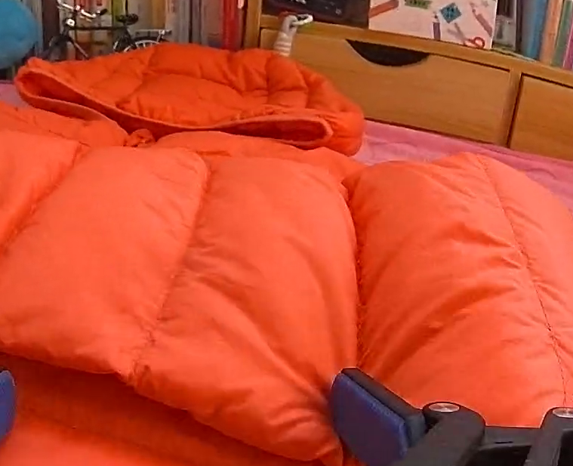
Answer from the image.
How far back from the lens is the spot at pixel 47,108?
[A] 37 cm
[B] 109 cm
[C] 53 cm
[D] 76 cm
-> A
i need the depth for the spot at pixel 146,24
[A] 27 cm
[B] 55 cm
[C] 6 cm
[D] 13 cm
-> B
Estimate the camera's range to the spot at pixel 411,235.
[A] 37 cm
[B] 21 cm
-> B
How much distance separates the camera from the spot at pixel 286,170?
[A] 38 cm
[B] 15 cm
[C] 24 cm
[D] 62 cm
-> C
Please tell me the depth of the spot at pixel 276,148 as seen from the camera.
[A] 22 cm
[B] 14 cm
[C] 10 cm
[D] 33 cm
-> D
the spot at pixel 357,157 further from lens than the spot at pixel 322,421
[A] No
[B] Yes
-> B
